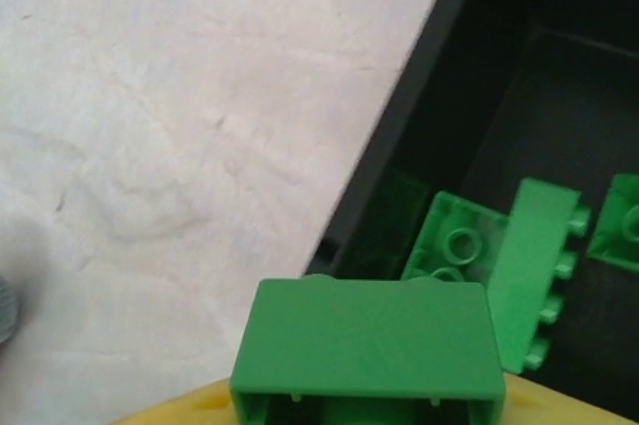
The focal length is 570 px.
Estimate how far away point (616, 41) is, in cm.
21.4
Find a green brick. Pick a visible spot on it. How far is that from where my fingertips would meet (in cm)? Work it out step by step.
Where the fingertips would meet: pixel (367, 404), depth ≈ 9.3 cm
Green brick: pixel (369, 389), depth ≈ 6.4 cm
Ahead = object depth − fingertip depth = 6.4 − 9.3 = -2.9 cm
Right of the fingertips ≈ 0.0 cm
Down from the fingertips ≈ -1.2 cm
Total distance = √(ahead² + right² + down²) = √((-2.9)² + 0.0² + (-1.2)²) = 3.1 cm
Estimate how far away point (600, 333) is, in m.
0.20
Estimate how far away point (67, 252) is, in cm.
31.8
